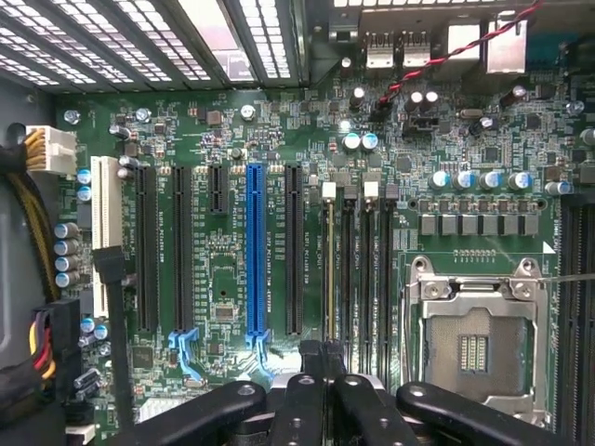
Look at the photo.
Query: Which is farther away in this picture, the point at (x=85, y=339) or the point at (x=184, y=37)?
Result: The point at (x=85, y=339).
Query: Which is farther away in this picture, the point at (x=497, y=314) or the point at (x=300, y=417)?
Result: The point at (x=497, y=314).
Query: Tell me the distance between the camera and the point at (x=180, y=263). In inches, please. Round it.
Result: The depth is 8 inches.
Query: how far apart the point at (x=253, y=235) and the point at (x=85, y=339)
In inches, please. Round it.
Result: Somewhere around 4 inches.
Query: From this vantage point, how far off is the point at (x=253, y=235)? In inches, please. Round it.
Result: Roughly 8 inches from the viewpoint.
